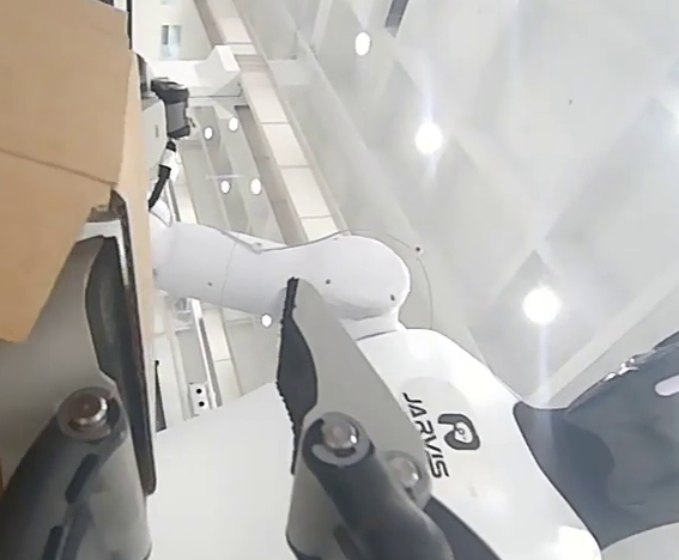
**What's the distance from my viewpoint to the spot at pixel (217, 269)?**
0.61 m

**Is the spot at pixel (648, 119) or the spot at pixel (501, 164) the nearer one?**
the spot at pixel (648, 119)

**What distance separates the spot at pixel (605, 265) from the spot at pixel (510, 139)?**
1.30 m

